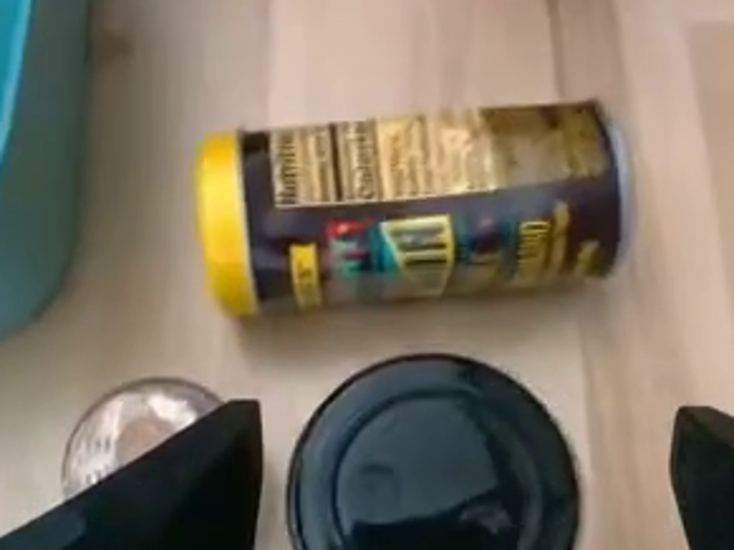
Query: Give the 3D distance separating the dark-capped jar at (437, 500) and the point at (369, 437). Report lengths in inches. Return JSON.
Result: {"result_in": 0.5}
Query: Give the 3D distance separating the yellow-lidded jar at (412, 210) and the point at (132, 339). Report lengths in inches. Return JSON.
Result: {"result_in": 3.7}
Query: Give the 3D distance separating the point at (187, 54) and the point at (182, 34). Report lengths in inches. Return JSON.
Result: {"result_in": 0.3}
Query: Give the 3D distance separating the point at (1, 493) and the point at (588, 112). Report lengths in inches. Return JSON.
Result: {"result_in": 7.4}
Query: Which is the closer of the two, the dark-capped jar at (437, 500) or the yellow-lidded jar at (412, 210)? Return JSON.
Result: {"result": "dark-capped jar"}
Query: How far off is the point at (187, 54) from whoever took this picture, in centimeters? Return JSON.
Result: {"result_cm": 27.8}
